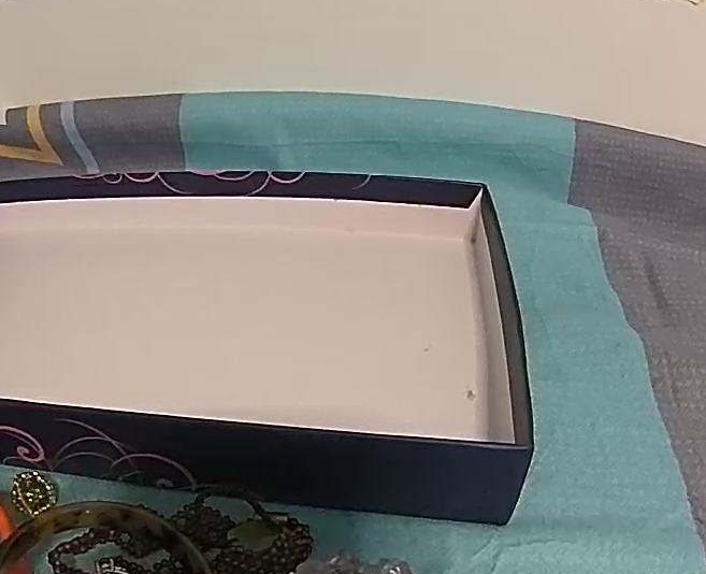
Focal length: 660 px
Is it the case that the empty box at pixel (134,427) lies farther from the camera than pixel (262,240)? no
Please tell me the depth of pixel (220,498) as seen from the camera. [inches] Roughly 7.3 inches.
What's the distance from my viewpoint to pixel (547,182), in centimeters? Somewhere near 41.0 centimeters.
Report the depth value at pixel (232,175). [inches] About 13.2 inches from the camera.
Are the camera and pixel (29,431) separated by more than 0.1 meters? yes
